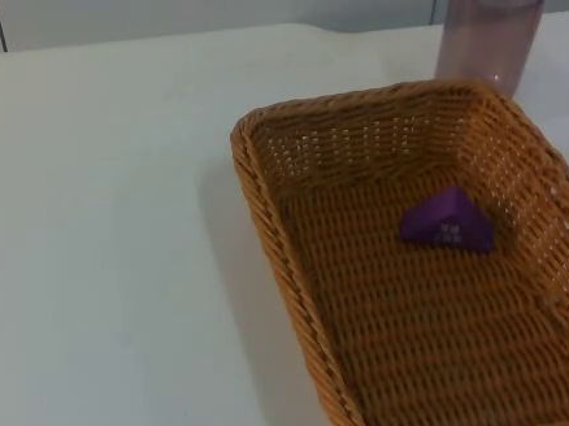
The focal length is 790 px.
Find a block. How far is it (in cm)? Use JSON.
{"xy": [447, 221], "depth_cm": 53.4}
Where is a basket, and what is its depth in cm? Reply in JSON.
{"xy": [302, 326], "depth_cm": 44.5}
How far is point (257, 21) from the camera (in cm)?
76.9
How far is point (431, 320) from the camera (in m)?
0.510
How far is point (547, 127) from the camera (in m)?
0.646
